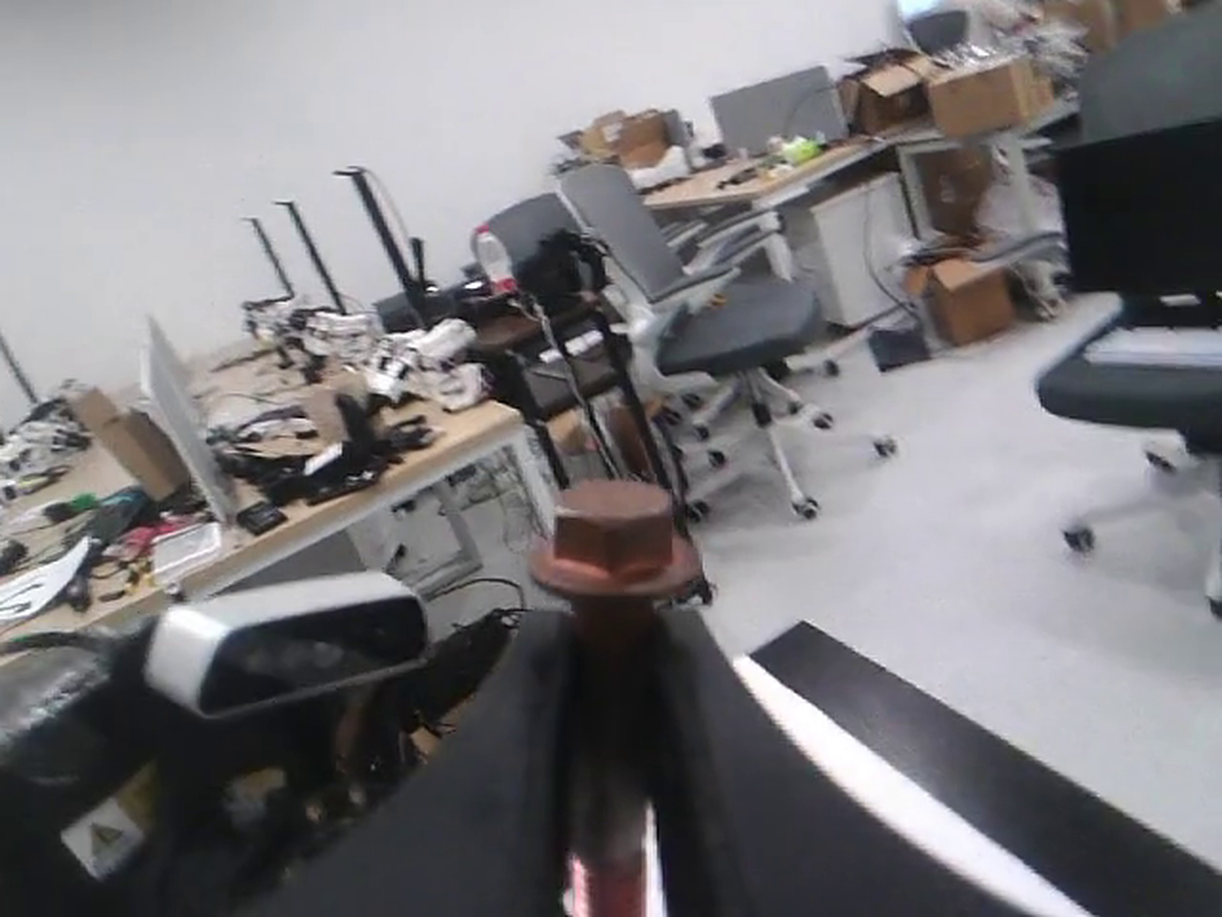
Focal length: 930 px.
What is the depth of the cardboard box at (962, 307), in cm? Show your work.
Physical size: about 30.1 cm
Edge pixels: (950, 261), (972, 342)
Size in pixels = sqrt((972 - 950)^2 + (342 - 261)^2) = 84 px
Depth = focal length * physical size / size in pixels = 930 * 30.1 / 84 = 333.2 cm
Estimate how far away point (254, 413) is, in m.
2.752
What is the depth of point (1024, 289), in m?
3.334
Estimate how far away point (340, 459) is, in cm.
191.7
